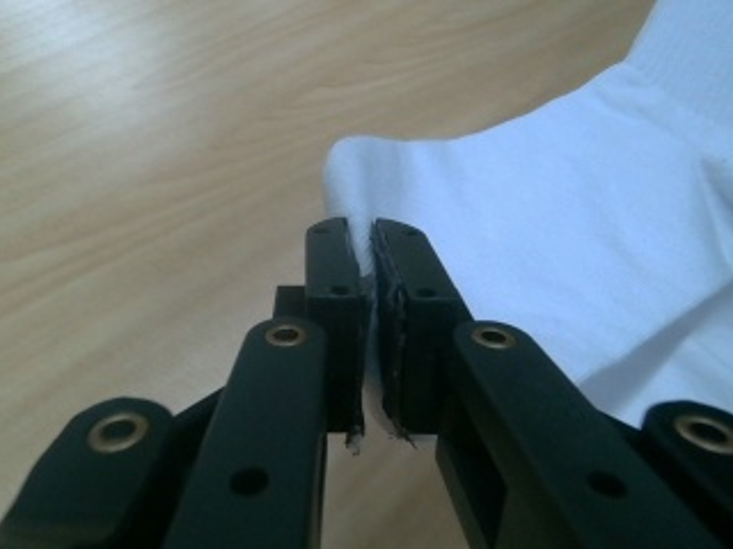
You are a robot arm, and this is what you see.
What depth would a depth sensor at the camera report for the point at (200, 117)? Answer in a sentence. The depth is 22.1 centimeters.
How far into the scene is the point at (541, 24), counting from the camera? Tell me briefly. Maybe 28.0 centimeters.
Is the point at (97, 58) further back in the scene than the point at (221, 353)? Reply YES or NO. YES.
